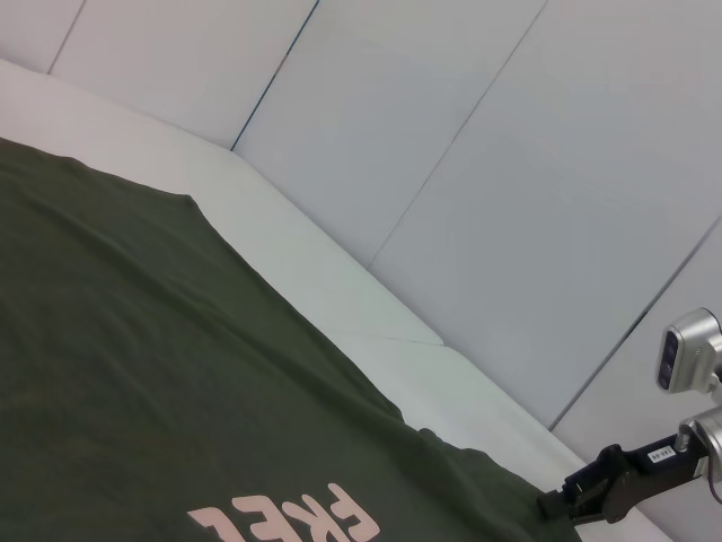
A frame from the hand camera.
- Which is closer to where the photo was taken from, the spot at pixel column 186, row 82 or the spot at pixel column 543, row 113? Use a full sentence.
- Between the spot at pixel column 186, row 82 and the spot at pixel column 543, row 113, the one closer to the camera is the spot at pixel column 543, row 113.
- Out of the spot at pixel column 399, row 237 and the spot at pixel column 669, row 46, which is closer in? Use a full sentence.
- Between the spot at pixel column 399, row 237 and the spot at pixel column 669, row 46, the one that comes first in depth is the spot at pixel column 669, row 46.
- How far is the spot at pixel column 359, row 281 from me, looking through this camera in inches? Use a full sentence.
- The distance from the camera to the spot at pixel column 359, row 281 is 40.2 inches.
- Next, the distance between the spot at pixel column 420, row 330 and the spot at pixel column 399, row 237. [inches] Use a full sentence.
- The Euclidean distance from the spot at pixel column 420, row 330 to the spot at pixel column 399, row 237 measures 7.0 inches.
